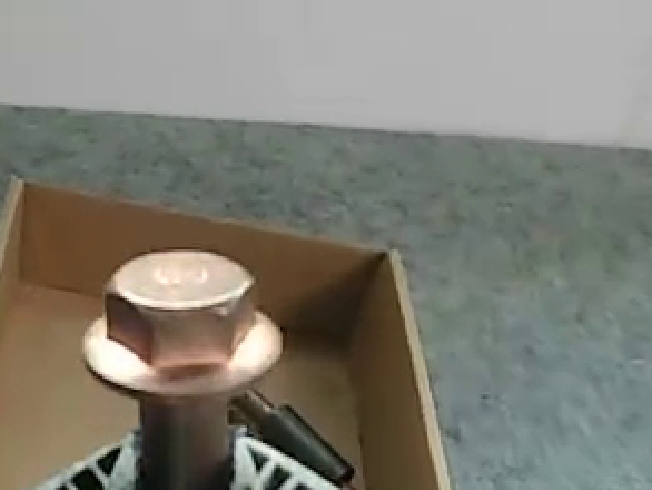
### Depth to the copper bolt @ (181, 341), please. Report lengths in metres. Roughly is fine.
0.10 meters.

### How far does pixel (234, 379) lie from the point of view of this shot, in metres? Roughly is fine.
0.10 meters.

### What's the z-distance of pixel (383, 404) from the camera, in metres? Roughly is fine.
0.37 meters.

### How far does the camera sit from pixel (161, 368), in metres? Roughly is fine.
0.10 meters.

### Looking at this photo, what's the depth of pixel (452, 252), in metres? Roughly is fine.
0.50 meters.

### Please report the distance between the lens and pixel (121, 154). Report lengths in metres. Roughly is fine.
0.48 meters.

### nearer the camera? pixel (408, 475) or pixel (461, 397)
Pixel (408, 475).

